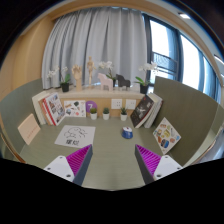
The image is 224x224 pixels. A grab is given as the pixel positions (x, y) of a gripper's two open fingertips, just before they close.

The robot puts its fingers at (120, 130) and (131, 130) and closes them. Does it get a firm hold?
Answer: Yes

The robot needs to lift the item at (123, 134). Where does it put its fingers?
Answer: [[120, 132], [133, 134]]

